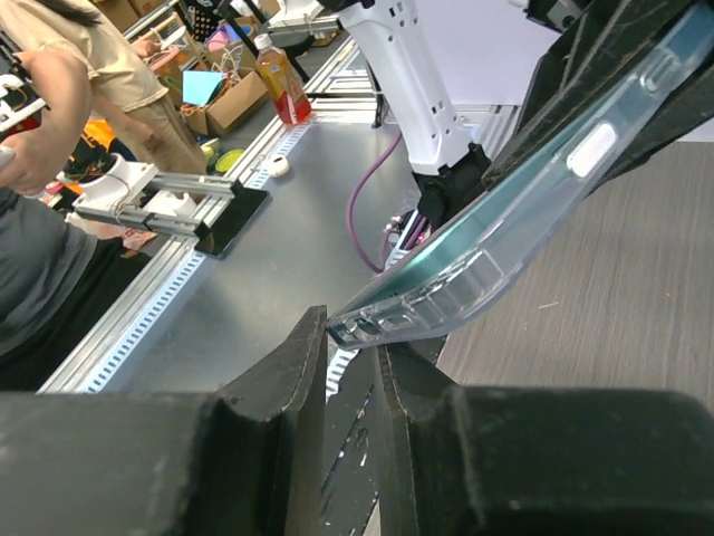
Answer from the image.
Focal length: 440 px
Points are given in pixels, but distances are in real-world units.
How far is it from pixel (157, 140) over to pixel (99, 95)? Around 0.8 ft.
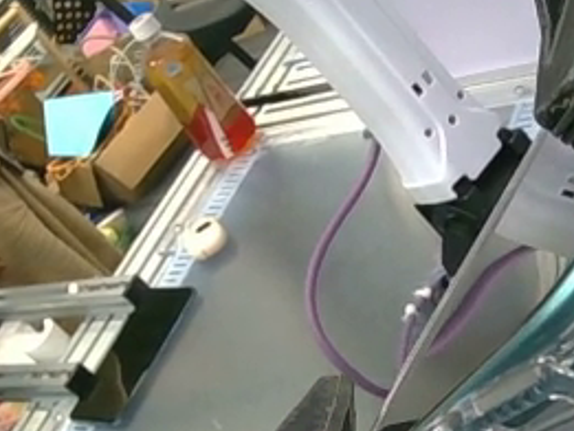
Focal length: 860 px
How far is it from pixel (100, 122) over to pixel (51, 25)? Around 2.3 ft.
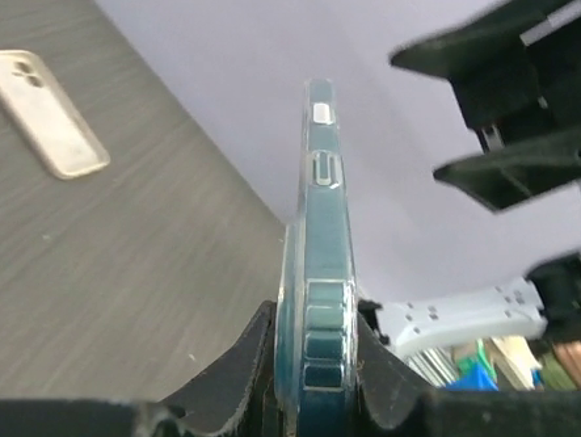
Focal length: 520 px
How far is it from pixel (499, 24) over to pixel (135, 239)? Around 1.4 ft.
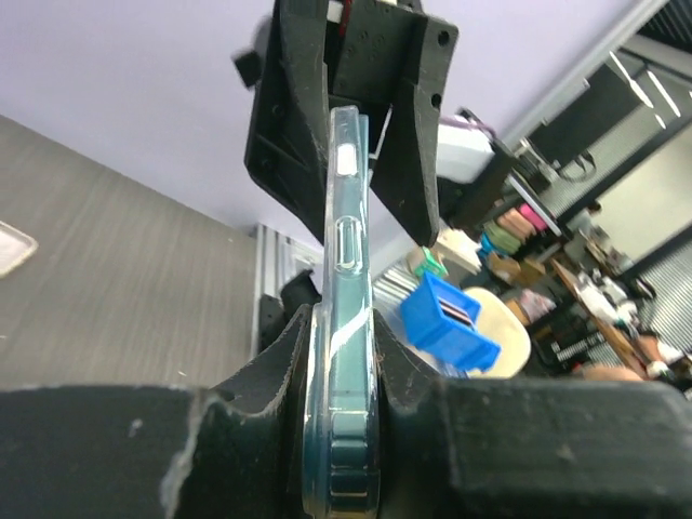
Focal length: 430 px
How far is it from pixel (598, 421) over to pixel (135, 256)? Around 2.2 ft.
